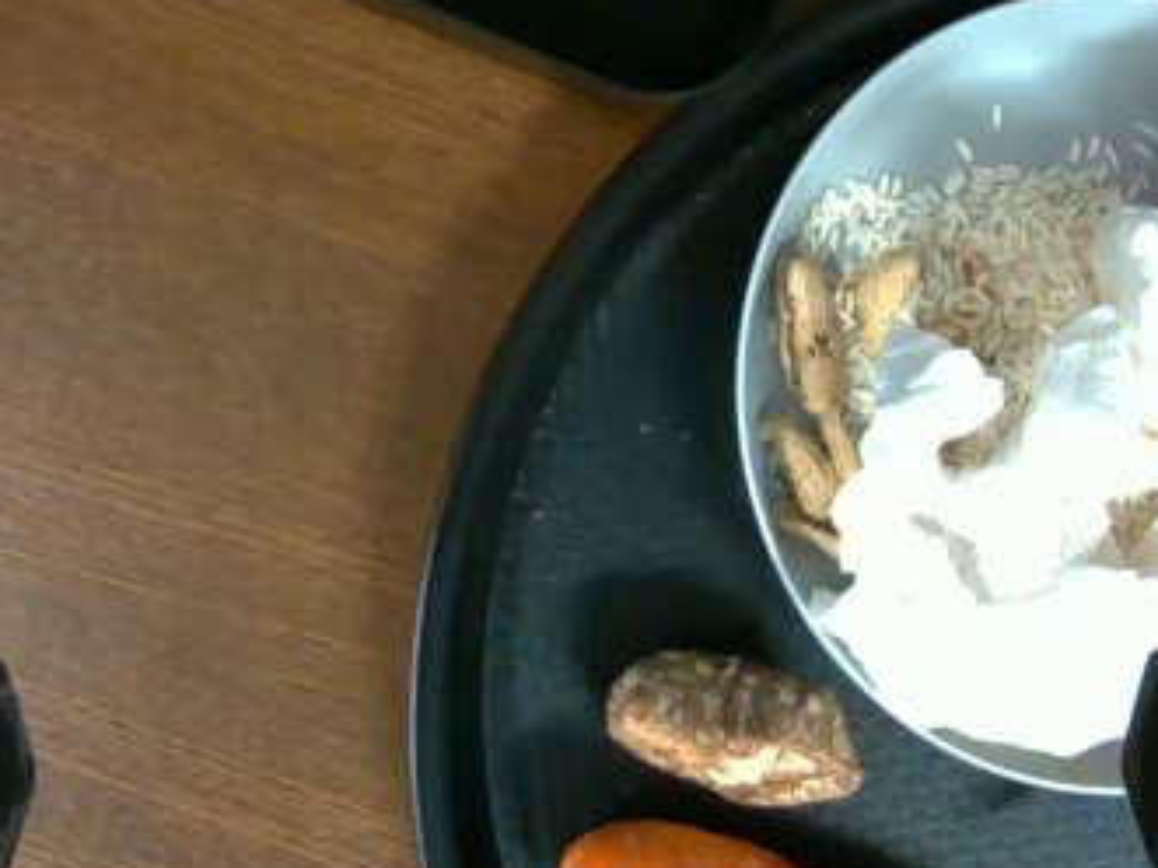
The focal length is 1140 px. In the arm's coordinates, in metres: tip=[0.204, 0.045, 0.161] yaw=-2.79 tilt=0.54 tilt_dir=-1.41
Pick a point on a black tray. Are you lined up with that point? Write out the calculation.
Black tray: at (596, 554)
Where the gripper would land: (501, 525)
Error right in the image ≈ 0.022 m
Error up in the image ≈ -0.008 m
Image right, in the arm's axes = (cos(yaw), sin(yaw)) = (cos(-2.79), sin(-2.79)) = (-0.939, -0.344)
Image up, in the arm's axes = (-sin(yaw), cos(yaw)) = (0.344, -0.939)
Move = error right × image right + error up × image up = 0.022 × (-0.939, -0.344) + (-0.008) × (0.344, -0.939) = (-0.023, 0.000) m
Goal = tip + move = (0.204, 0.045) + (-0.023, 0.000) = (0.181, 0.045) m
Length of the move = √((-0.023)² + 0.000²) = 0.023 m
Lined up (within 0.02 m)? 0.023 ≥ 0.02, so no
